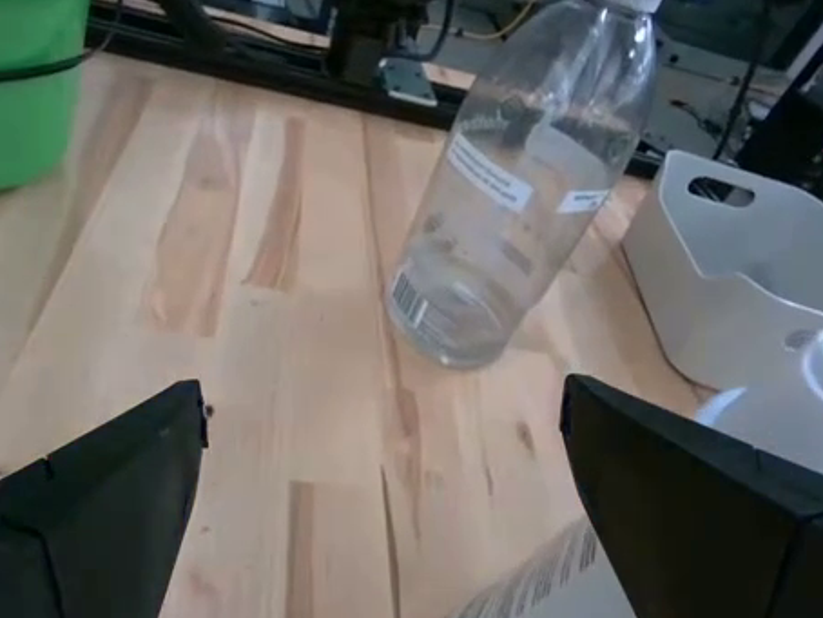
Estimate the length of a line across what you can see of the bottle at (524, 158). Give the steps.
Real span: about 7.8 cm
Edges: (457, 118), (601, 205)
Apparent span = sqrt((601 - 457)^2 + (205 - 118)^2) = 168 px
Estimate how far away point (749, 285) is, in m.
0.349
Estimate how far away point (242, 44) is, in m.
0.566
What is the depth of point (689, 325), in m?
0.386
